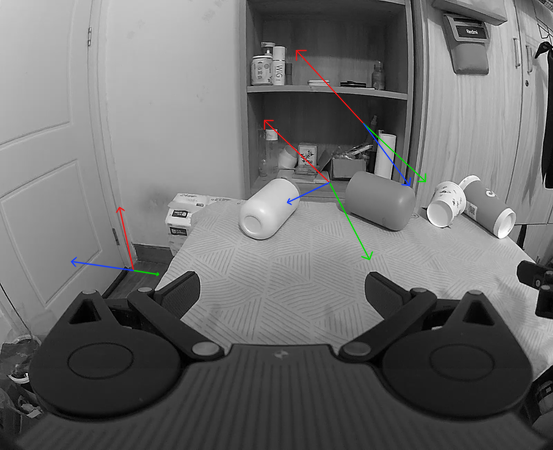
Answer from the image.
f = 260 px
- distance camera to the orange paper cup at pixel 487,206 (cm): 37.8
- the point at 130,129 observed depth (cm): 110.6
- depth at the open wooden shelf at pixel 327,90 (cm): 65.5
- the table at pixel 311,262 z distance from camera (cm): 32.5
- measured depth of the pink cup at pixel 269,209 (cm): 35.4
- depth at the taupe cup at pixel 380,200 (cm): 38.3
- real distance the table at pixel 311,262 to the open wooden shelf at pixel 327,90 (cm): 53.2
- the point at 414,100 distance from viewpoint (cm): 62.4
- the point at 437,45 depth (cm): 48.4
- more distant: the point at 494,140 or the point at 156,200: point at 156,200
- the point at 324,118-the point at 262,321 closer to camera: point at 262,321
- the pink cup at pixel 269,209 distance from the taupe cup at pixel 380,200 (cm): 17.5
